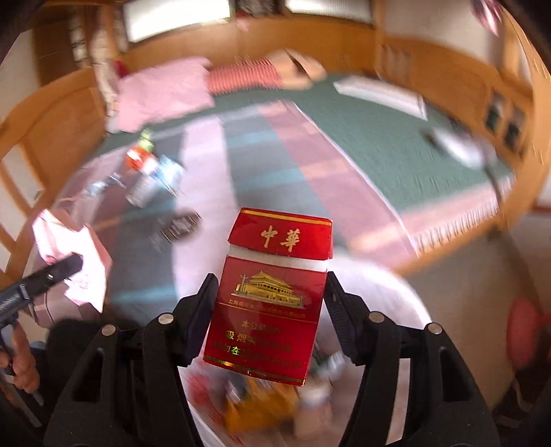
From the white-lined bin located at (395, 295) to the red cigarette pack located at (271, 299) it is 18.0 centimetres.
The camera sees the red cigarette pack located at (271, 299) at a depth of 10.1 centimetres.
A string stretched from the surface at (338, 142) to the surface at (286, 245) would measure 53.3 centimetres.
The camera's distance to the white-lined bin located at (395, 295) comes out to 20.3 centimetres.
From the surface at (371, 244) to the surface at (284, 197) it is 18.9 centimetres.
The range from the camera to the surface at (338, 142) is 55.2 centimetres.
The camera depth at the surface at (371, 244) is 33.8 centimetres.
